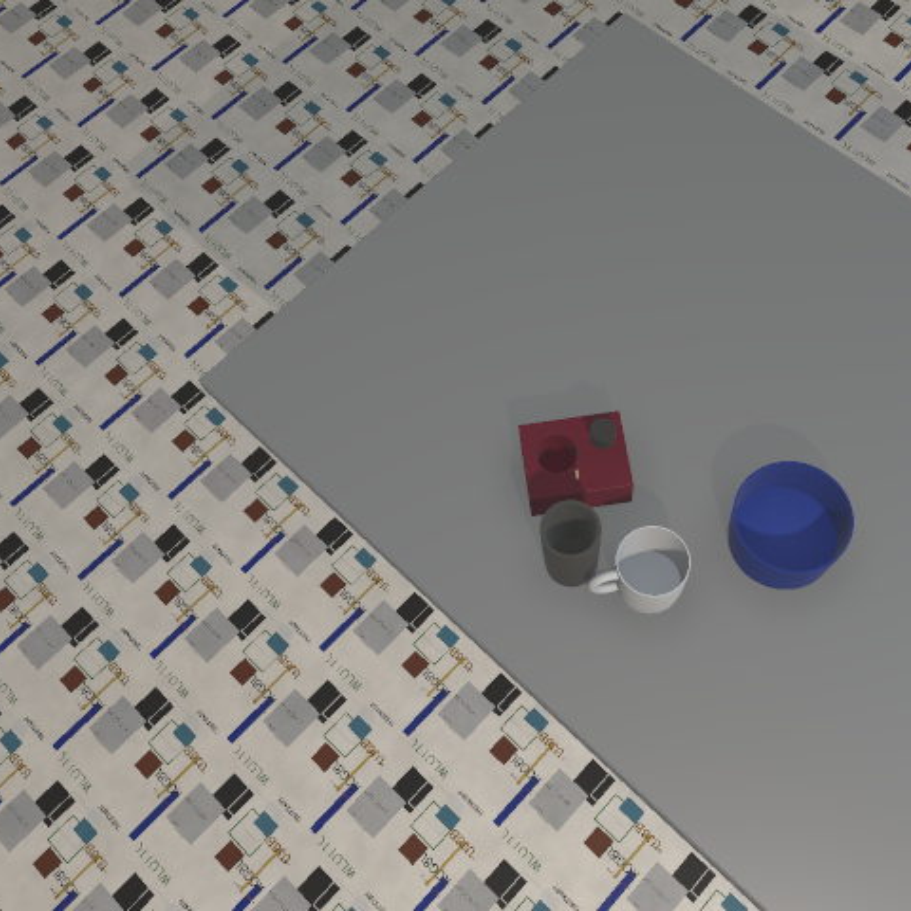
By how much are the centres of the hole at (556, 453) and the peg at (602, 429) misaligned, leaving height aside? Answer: about 5.0 cm
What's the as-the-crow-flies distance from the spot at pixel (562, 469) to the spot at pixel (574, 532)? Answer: about 7.3 cm
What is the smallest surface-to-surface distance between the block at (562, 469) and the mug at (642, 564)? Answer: about 5.3 cm
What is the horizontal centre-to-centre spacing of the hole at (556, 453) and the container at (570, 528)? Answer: about 10.1 cm
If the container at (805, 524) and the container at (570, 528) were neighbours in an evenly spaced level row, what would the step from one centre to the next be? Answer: about 21.8 cm
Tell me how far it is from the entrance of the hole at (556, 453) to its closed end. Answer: about 3.3 cm
